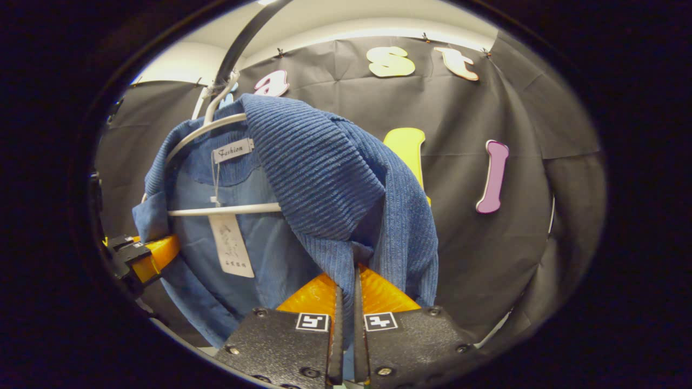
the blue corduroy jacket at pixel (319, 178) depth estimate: 9.8cm
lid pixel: not in the image
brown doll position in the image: no brown doll in view
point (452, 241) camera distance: 49.6cm
